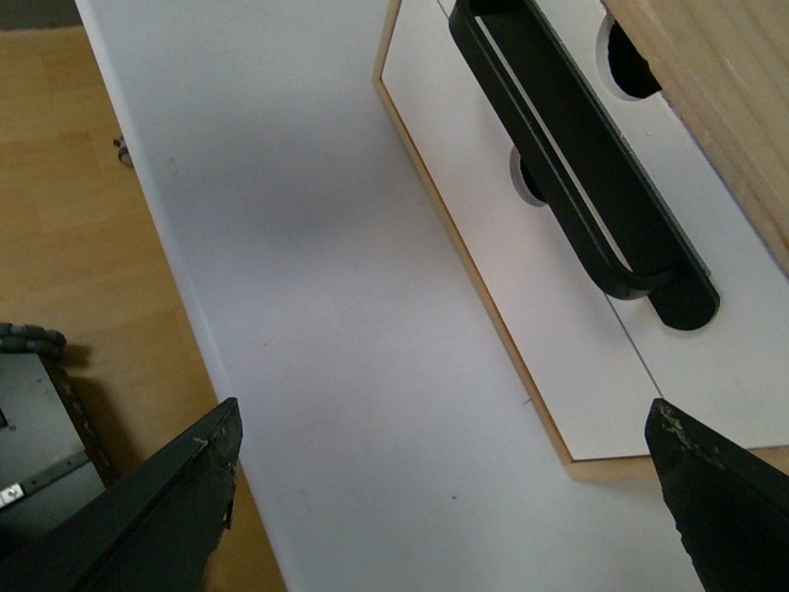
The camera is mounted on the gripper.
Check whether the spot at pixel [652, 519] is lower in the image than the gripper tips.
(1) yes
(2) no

1

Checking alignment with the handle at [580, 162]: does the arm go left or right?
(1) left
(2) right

2

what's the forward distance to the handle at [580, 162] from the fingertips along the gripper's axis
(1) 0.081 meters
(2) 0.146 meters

2

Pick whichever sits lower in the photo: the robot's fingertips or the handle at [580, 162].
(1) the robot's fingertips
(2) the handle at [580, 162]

1

